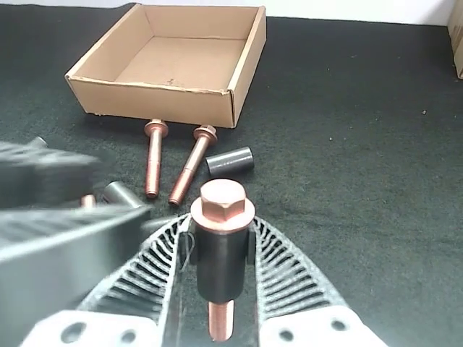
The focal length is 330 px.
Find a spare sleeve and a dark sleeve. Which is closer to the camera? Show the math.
Spare sleeve: at (230, 163), depth ≈ 25.8 cm
Dark sleeve: at (218, 264), depth ≈ 11.9 cm
Comparison: 11.9 < 25.8
Closer to the camera: dark sleeve
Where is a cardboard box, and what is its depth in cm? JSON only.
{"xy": [155, 97], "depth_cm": 28.6}
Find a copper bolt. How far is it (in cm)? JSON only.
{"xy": [222, 204], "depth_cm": 10.9}
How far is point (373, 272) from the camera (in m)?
0.20
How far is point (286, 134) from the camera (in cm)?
29.5
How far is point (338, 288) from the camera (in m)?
0.20
